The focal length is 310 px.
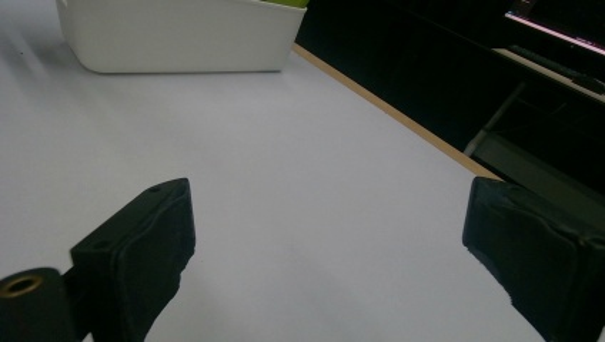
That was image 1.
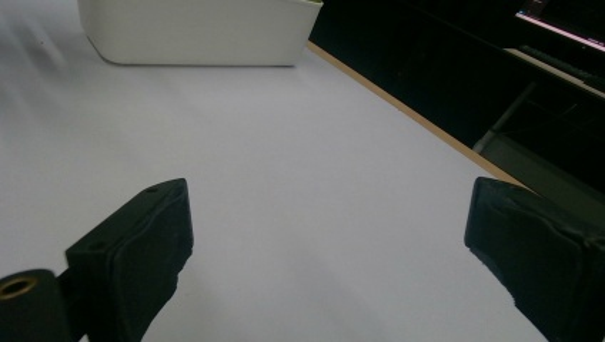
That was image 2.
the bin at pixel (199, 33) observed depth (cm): 33.4
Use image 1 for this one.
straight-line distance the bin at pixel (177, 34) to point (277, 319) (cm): 29.9
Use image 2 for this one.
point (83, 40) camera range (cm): 32.5
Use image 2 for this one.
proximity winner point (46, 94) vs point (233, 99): point (46, 94)
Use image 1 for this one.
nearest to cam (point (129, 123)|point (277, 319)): point (277, 319)
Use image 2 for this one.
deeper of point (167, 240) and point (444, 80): point (444, 80)
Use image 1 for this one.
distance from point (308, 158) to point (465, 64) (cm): 147.7
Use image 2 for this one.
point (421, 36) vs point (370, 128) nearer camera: point (370, 128)
